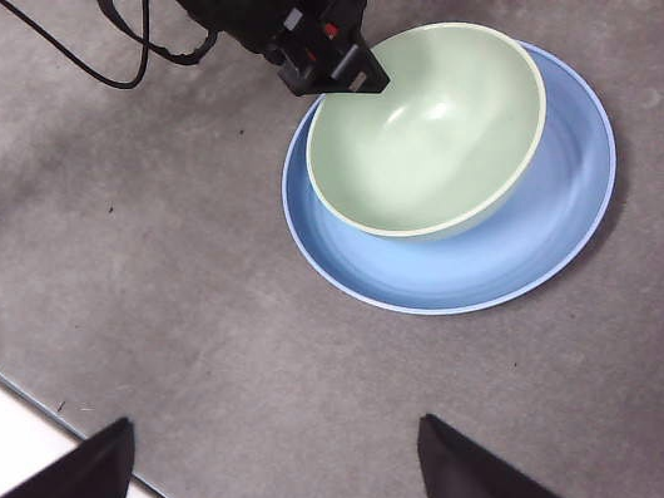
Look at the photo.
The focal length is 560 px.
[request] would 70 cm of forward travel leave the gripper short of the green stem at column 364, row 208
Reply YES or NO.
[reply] not in frame
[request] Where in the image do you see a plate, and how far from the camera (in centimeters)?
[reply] column 466, row 269, 34.9 cm
